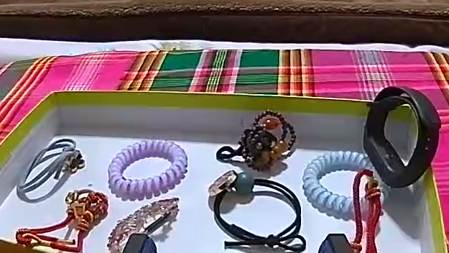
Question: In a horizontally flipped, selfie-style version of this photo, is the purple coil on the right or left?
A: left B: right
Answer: B

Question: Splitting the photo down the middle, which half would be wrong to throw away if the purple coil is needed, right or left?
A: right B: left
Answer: B

